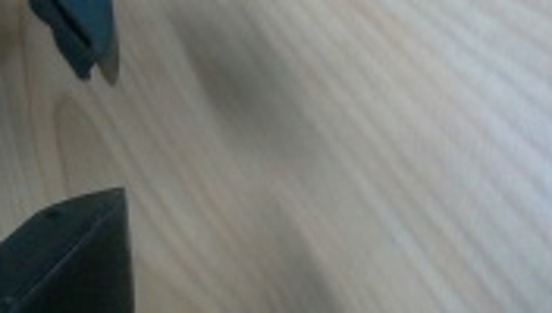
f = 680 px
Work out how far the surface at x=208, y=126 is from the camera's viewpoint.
Around 16.8 cm.

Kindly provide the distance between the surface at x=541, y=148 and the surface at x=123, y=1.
Around 12.7 cm.

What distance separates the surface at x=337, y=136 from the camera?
Around 15.5 cm.

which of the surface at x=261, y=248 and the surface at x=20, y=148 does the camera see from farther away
The surface at x=20, y=148.

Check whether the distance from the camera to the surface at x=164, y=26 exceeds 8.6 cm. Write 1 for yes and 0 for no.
1

